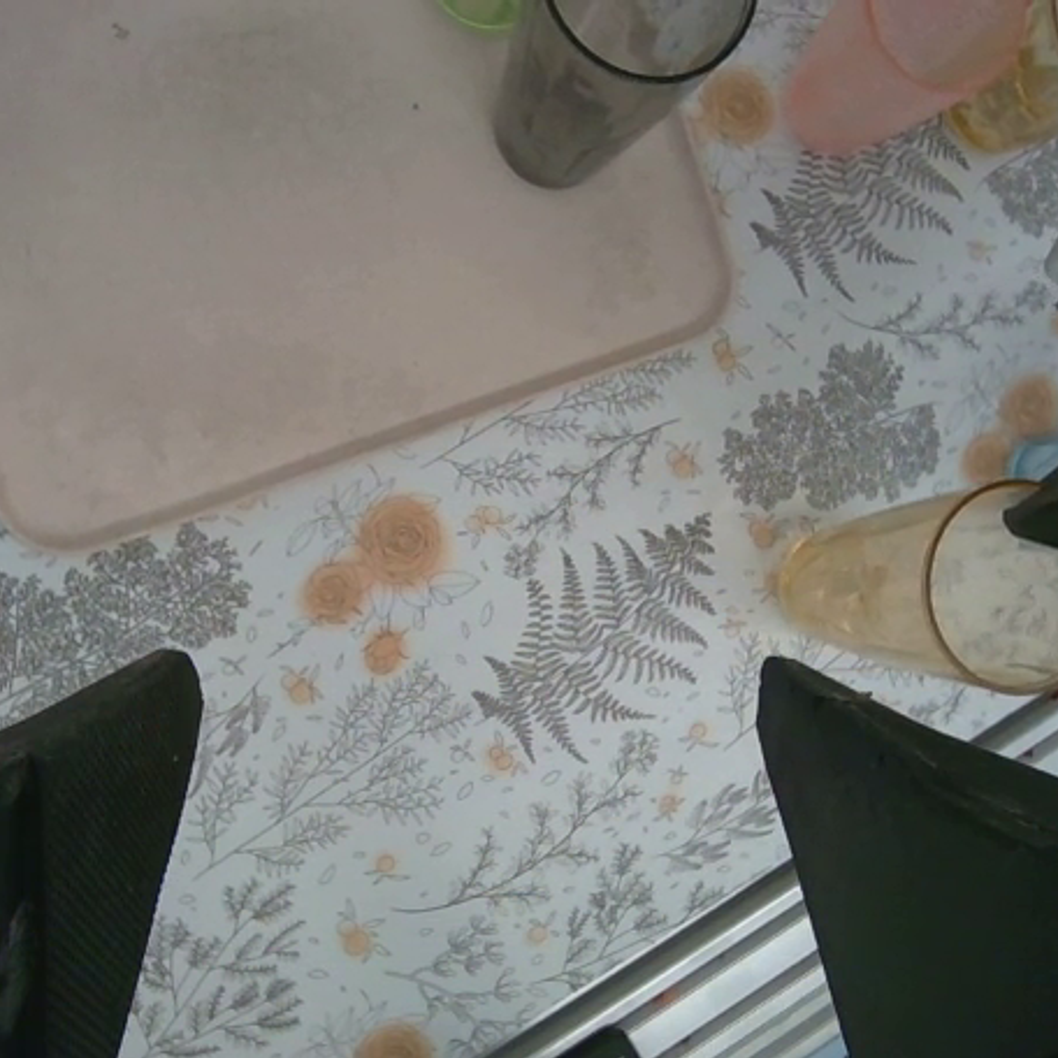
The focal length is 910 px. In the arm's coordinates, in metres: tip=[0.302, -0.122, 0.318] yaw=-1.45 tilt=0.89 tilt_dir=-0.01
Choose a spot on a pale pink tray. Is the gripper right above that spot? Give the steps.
Pale pink tray: pixel (221, 244)
Where the gripper would land: (380, 599)
Error right in the picture ≈ -0.078 m
Error up in the picture ≈ 0.172 m
Picture right, in the arm's axes = (cos(yaw), sin(yaw)) = (cos(-1.45), sin(-1.45)) = (0.121, -0.993)
Picture up, in the arm's axes = (-sin(yaw), cos(yaw)) = (0.993, 0.121)
Move = error right · picture right + error up · picture up = -0.078 · (0.121, -0.993) + 0.172 · (0.993, 0.121) = (0.161, 0.098) m
New position = tip + move = (0.302, -0.122) + (0.161, 0.098) = (0.463, -0.024) m
Length of the move = √(0.161² + 0.098²) = 0.188 m
Lined up (within 0.02 m)? 0.188 ≥ 0.02, so no
